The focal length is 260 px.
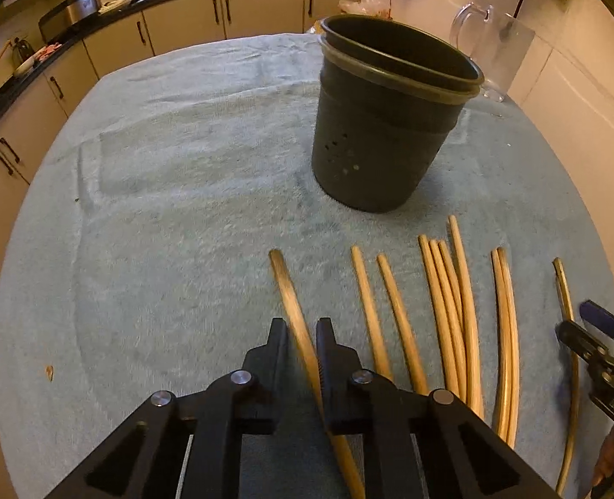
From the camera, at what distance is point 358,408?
66 mm

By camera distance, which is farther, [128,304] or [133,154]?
[133,154]

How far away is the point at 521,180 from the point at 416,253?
176mm

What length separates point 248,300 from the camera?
130mm

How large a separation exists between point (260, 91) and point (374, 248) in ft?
0.601

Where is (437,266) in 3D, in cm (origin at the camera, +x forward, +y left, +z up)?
(14.2, -7.8, -1.0)

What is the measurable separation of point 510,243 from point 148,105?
1.165 feet

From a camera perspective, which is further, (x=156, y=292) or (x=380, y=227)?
(x=380, y=227)

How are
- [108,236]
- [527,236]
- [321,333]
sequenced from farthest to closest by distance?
[527,236] > [108,236] > [321,333]

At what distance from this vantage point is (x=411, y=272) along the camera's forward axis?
0.142m

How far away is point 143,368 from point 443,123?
18.9cm

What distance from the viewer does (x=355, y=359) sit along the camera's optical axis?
8.8 centimetres

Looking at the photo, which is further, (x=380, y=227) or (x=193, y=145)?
(x=193, y=145)

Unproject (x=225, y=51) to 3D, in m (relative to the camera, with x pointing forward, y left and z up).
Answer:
(0.269, 0.108, 0.271)

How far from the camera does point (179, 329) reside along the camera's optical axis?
120mm

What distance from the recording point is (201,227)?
14.6cm

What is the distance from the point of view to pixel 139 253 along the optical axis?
13.7cm

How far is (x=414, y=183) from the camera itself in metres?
0.141

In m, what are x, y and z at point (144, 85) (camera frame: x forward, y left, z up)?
(0.231, 0.200, 0.206)

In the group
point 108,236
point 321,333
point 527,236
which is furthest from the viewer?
point 527,236

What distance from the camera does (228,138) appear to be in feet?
0.596

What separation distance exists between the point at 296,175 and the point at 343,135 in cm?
5.8

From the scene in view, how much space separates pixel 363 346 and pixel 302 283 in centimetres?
4.5
